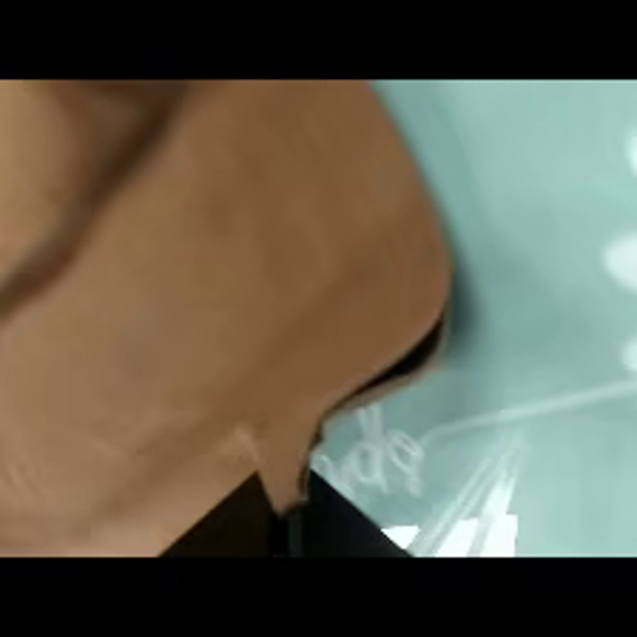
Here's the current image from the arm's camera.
### In this picture, how far from the camera is the point at (493, 183) (cm)?
15.3 centimetres.

### How far does the camera sit from the point at (590, 365) (cm)?
15.9 centimetres.

### Find the depth of the point at (200, 533). Measure in cm.
14.2 centimetres.

### Estimate the camera's range to the point at (587, 359). Measure in cm.
15.9 centimetres.

### Say the depth of the point at (604, 334). Measure in cm.
15.4 centimetres.

### What's the distance from my viewpoint to the point at (439, 129) (cm)?
15.5 centimetres.

### Please give distance of the point at (439, 129) from the point at (590, 365). Measure in cm.
6.8 centimetres.

